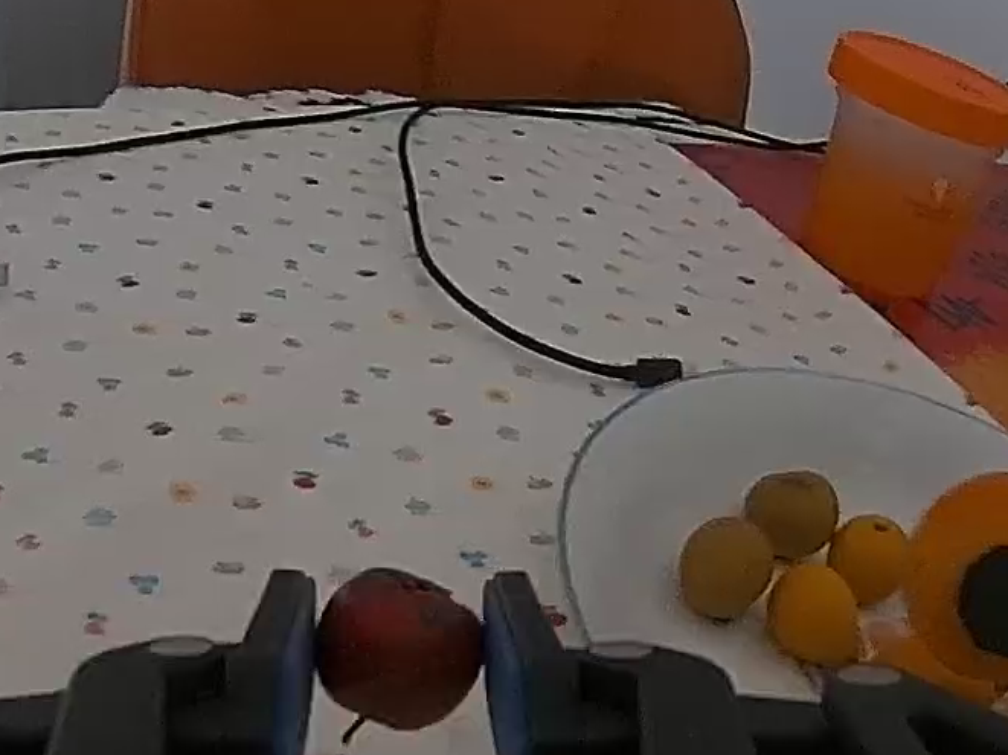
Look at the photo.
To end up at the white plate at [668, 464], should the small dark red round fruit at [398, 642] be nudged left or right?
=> Right.
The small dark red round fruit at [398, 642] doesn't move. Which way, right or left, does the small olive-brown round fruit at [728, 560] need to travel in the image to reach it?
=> Left.
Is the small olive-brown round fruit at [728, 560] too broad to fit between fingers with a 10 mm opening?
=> Yes.
